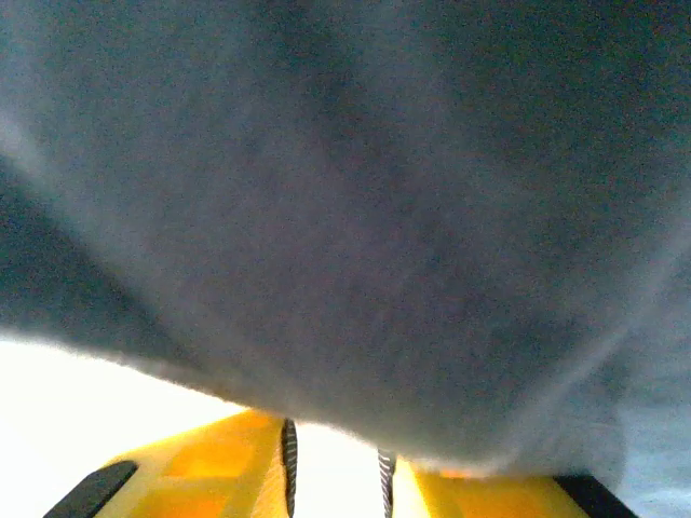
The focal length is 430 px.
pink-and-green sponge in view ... False.
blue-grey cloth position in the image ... (346, 216)
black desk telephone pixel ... No black desk telephone in this image.
